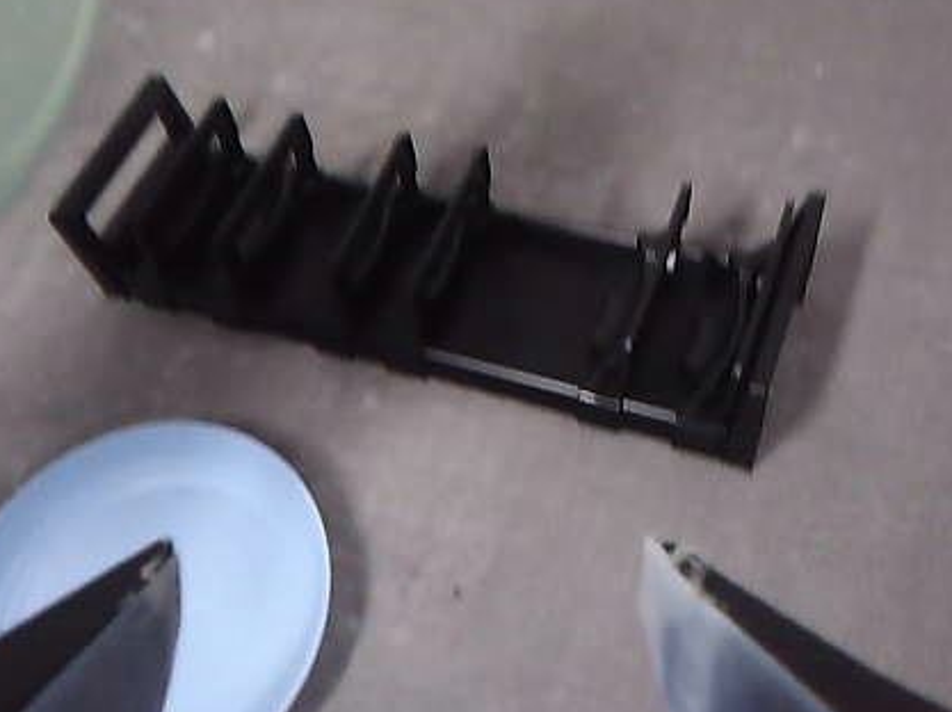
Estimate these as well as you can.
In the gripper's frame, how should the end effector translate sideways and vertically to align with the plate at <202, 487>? The sideways and vertical offset from the gripper's axis to the plate at <202, 487> is 0.123 meters to the left and 0.189 meters down.
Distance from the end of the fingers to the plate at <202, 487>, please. From the fingertips, the distance to the plate at <202, 487> comes to 0.442 meters.
